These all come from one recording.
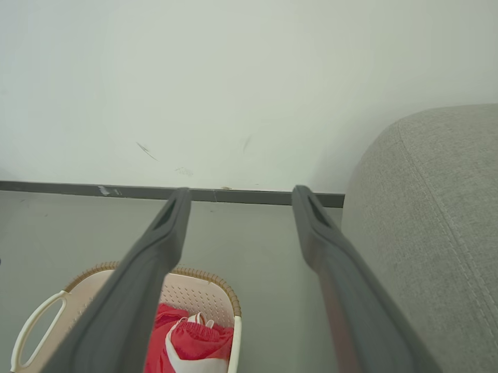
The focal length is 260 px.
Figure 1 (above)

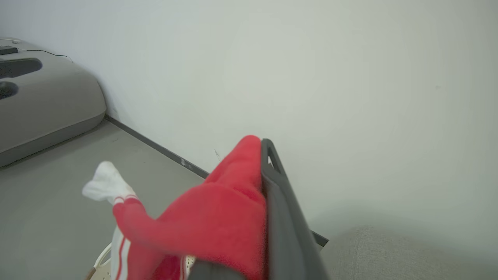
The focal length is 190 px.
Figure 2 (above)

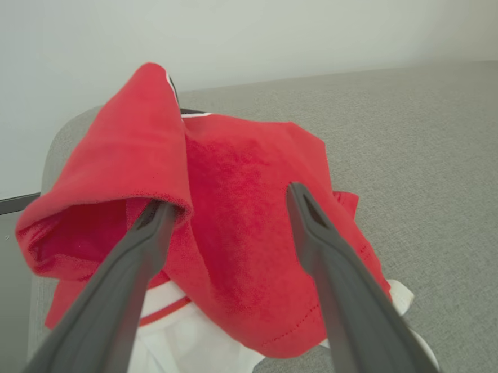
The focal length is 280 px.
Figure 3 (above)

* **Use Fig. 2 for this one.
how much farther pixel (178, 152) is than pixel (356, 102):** 0.495m
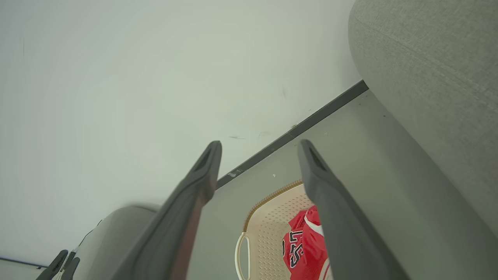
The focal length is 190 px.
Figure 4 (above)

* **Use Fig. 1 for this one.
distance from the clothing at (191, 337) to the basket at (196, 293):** 0.126m
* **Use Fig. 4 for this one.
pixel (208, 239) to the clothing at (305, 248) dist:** 0.547m
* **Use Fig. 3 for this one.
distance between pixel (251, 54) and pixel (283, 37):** 0.062m
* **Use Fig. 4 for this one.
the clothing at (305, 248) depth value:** 0.432m
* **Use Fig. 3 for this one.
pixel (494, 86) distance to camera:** 0.498m
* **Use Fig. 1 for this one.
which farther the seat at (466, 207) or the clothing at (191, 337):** The clothing
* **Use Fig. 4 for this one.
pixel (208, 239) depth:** 0.842m
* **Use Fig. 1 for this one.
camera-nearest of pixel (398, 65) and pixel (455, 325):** Pixel (455, 325)
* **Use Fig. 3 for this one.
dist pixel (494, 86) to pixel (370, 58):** 0.211m
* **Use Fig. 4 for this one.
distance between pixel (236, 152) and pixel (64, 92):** 0.590m
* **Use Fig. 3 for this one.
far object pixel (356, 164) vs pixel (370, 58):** Pixel (370, 58)
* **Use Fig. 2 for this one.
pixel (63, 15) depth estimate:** 0.852m
